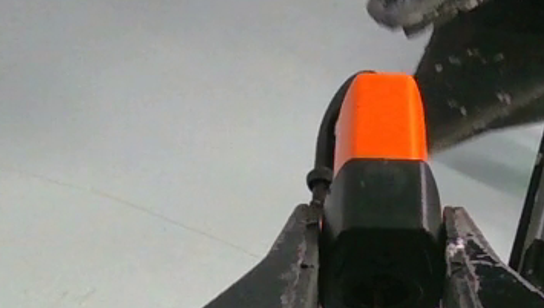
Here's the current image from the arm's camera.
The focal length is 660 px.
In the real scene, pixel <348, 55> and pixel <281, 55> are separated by 6 centimetres, point to point.
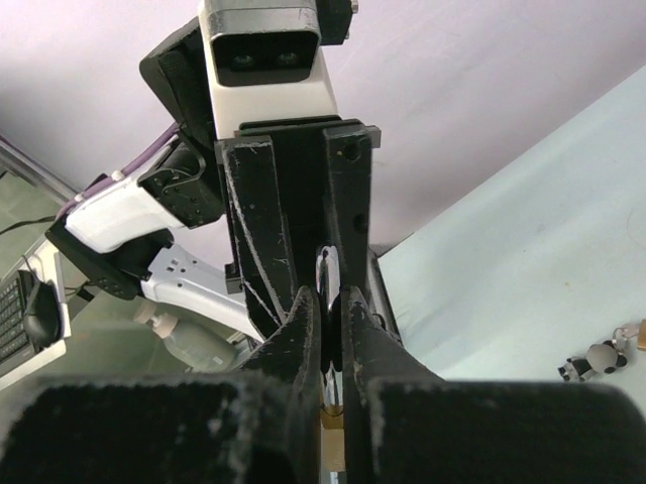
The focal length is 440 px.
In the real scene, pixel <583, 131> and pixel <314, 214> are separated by 58 centimetres, point to point.
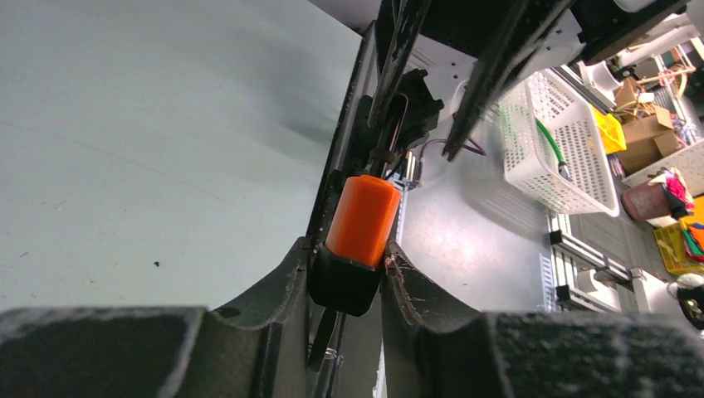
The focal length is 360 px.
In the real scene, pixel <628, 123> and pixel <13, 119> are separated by 414 centimetres, point to point.
